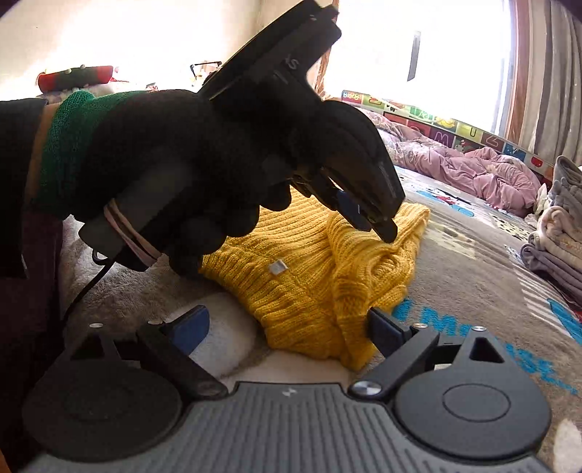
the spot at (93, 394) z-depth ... 4 centimeters
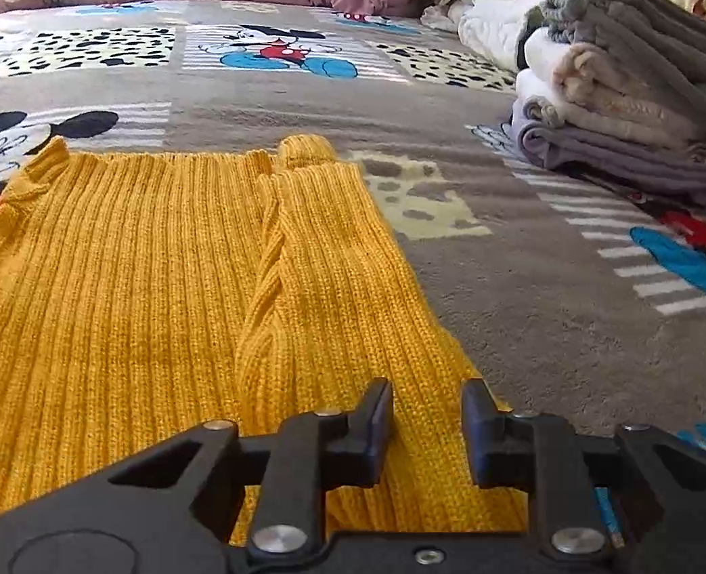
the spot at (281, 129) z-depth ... 42 centimeters
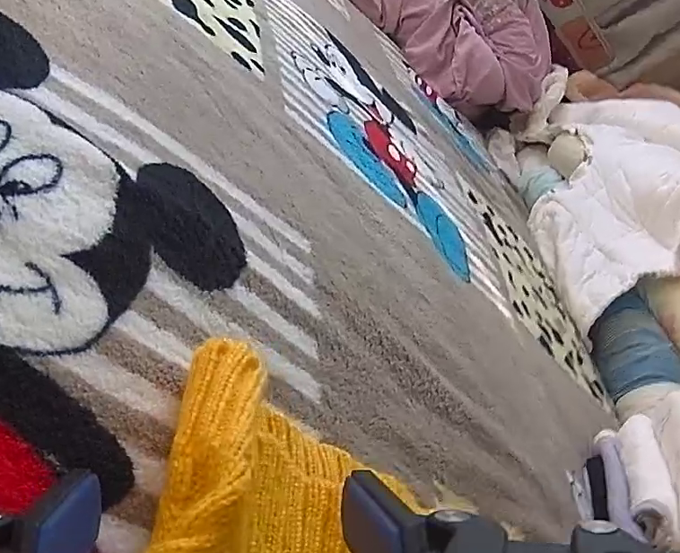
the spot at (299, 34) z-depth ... 64 centimeters
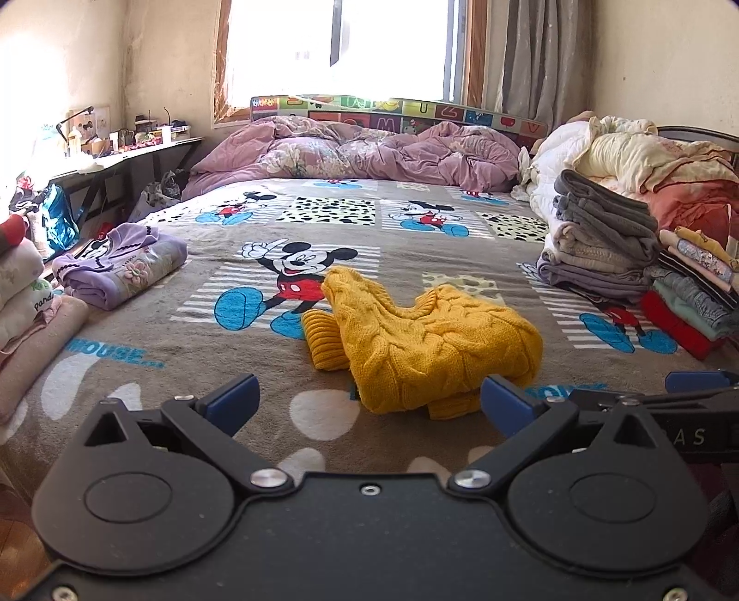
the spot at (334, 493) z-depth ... 6 centimeters
